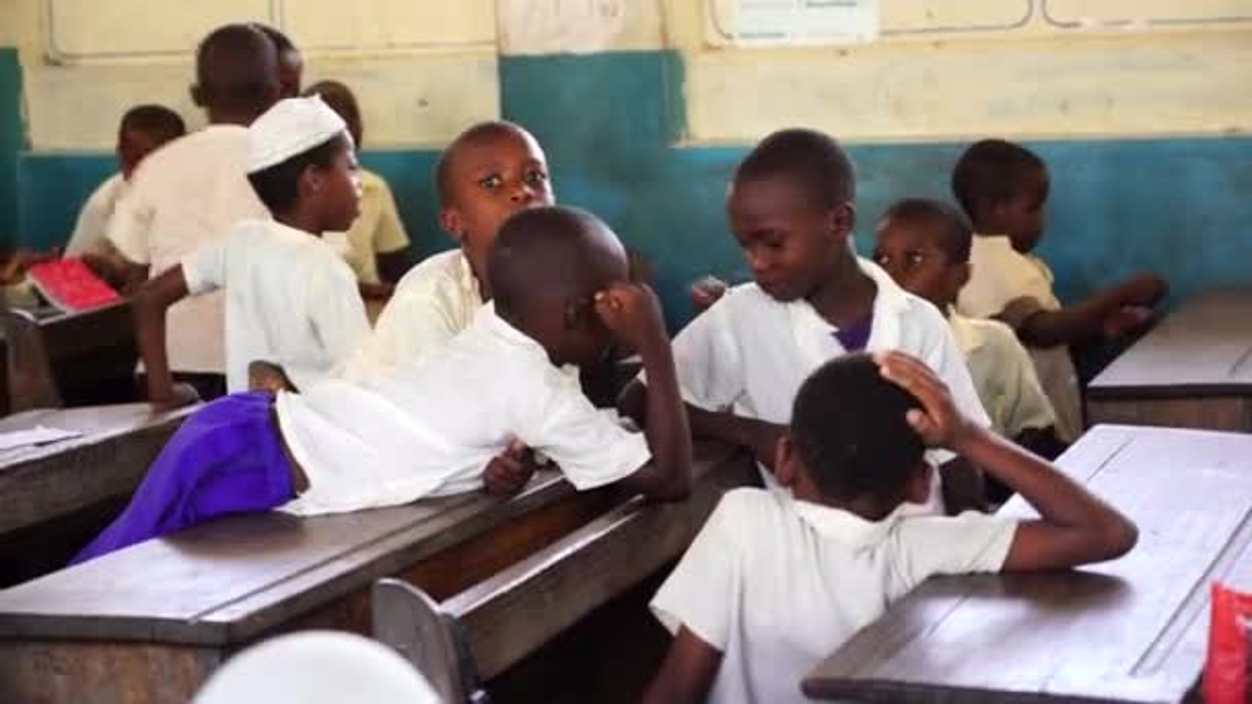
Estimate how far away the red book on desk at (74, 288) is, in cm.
596.1
